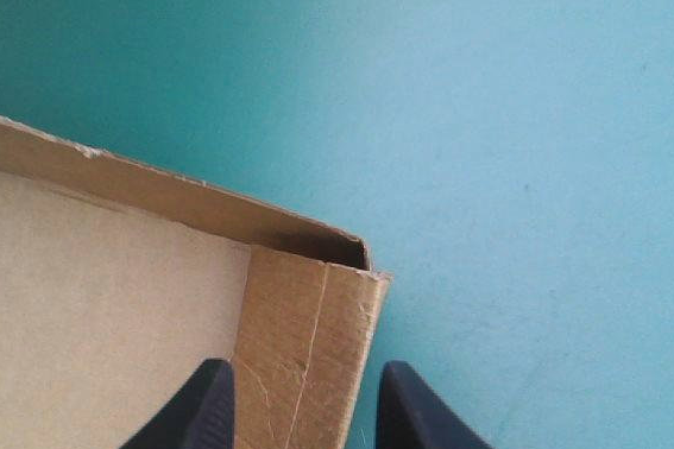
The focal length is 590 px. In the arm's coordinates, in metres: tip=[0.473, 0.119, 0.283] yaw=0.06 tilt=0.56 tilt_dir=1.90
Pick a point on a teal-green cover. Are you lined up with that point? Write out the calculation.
Teal-green cover: pixel (512, 169)
Where the gripper would land: (343, 380)
Error right in the image ≈ 0.083 m
Error up in the image ≈ 0.109 m
Image right, in the arm's axes = (cos(yaw), sin(yaw)) = (cos(0.06), sin(0.06)) = (0.998, 0.060)
Image up, in the arm's axes = (-sin(yaw), cos(yaw)) = (-0.060, 0.998)
Move = error right · image right + error up · image up = 0.083 · (0.998, 0.060) + 0.109 · (-0.060, 0.998) = (0.076, 0.114) m
Target = tip + move = (0.473, 0.119) + (0.076, 0.114) = (0.549, 0.233) m
Distance to move = √(0.076² + 0.114²) = 0.137 m
Lined up (within 0.02 m)? 0.137 ≥ 0.02, so no
